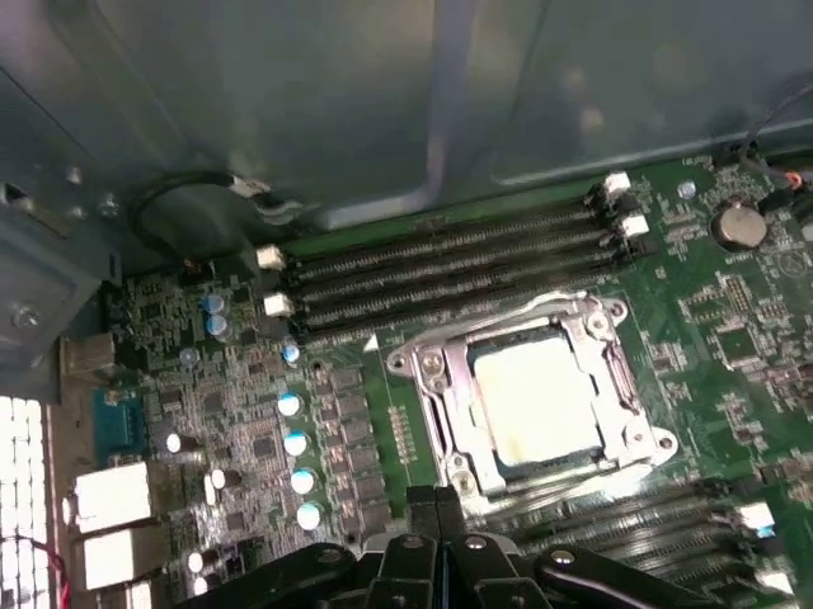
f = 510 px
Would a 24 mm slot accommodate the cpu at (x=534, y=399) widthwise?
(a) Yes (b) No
b
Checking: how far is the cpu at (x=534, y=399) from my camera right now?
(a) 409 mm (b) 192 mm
b
